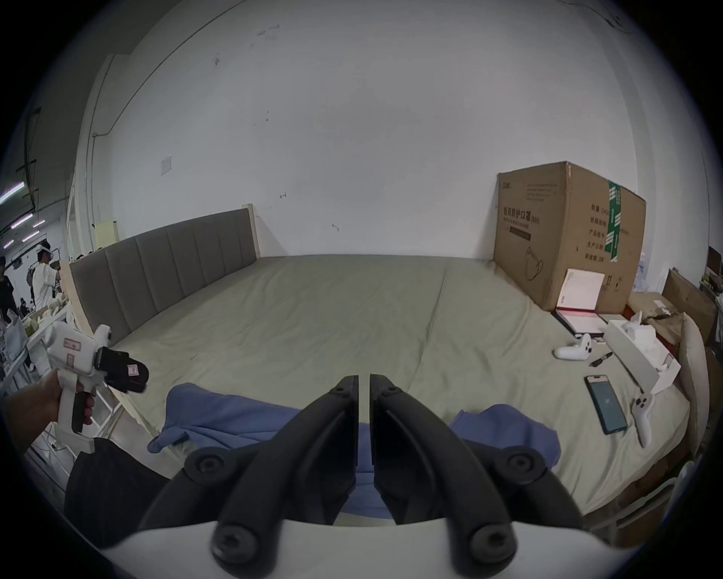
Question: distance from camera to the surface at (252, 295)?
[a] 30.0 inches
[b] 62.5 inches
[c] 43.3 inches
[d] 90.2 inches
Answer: [a]

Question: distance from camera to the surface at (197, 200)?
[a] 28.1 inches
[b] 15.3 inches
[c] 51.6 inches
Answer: [c]

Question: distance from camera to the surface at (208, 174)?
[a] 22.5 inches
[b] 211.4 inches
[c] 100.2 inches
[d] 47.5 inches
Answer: [d]

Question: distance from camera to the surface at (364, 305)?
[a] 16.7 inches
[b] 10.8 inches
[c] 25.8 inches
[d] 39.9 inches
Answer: [c]

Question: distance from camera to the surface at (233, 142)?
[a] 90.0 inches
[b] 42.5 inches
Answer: [b]

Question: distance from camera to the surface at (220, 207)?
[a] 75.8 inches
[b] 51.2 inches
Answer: [b]

